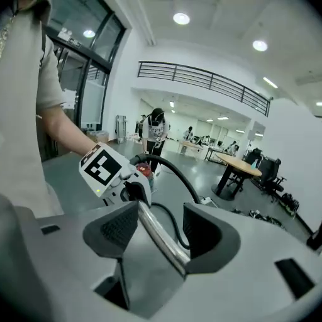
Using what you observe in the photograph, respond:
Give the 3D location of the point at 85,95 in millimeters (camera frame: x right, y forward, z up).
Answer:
(-2109, 1875, 1812)

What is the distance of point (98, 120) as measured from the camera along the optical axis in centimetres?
277.4

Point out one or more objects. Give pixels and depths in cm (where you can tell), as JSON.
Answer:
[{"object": "tube", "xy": [166, 246]}, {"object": "vacuum", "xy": [144, 169], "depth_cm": 128.2}, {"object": "hose", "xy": [181, 177]}]

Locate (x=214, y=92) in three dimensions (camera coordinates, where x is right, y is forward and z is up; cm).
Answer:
(210.3, 294.7, 269.6)

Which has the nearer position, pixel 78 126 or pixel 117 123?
pixel 78 126

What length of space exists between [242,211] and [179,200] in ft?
4.239

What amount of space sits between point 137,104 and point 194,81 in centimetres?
294.4

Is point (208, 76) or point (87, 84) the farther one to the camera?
point (208, 76)

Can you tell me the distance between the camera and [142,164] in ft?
4.443

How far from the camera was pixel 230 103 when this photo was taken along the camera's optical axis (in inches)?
116.20

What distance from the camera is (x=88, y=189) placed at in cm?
121.6

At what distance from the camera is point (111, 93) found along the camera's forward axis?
2494 millimetres

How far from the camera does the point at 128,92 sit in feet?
10.881

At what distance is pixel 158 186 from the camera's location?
5.532ft

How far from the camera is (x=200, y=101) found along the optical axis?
345.0cm

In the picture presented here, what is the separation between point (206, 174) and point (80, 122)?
12.734ft

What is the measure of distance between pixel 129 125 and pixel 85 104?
2388 mm
